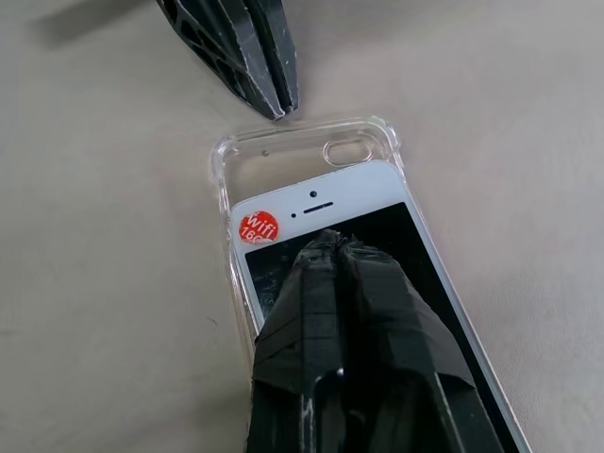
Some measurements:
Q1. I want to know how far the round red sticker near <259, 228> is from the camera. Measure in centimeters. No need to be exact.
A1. Roughly 11 centimeters from the viewpoint.

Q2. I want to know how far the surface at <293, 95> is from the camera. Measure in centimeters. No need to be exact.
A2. Roughly 12 centimeters from the viewpoint.

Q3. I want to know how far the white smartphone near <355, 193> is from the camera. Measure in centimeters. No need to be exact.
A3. Roughly 11 centimeters from the viewpoint.

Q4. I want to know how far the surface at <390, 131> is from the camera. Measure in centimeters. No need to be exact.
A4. Roughly 12 centimeters from the viewpoint.

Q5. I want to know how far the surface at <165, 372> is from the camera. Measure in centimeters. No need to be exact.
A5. Roughly 10 centimeters from the viewpoint.

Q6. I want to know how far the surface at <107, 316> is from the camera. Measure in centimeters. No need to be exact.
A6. Roughly 10 centimeters from the viewpoint.

